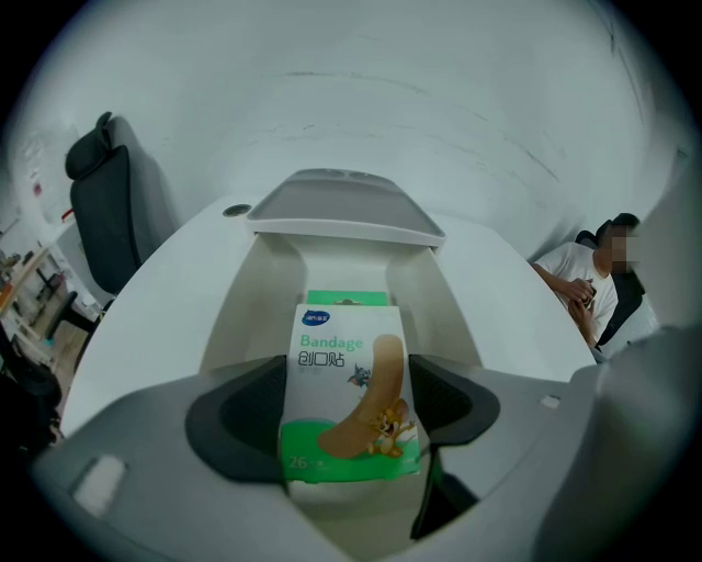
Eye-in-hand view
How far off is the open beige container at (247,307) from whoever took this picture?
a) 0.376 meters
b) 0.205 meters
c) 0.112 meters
c) 0.112 meters

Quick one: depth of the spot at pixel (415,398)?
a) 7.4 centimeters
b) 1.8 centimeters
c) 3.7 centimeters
a) 7.4 centimeters

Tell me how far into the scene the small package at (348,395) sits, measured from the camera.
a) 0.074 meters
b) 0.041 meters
a) 0.074 meters

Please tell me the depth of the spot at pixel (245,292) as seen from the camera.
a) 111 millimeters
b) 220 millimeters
a) 111 millimeters

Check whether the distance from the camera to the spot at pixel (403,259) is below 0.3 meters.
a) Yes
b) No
a) Yes

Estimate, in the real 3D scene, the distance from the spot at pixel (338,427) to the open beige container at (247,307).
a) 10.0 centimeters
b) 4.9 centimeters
a) 10.0 centimeters

